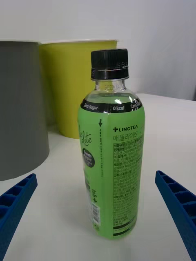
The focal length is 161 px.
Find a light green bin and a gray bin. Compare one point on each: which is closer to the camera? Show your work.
Light green bin: at (78, 86), depth ≈ 36.1 cm
Gray bin: at (21, 110), depth ≈ 26.2 cm
Comparison: 26.2 < 36.1
Closer to the camera: gray bin
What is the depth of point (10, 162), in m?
0.280
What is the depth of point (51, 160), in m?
0.351
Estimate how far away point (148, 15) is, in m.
0.678
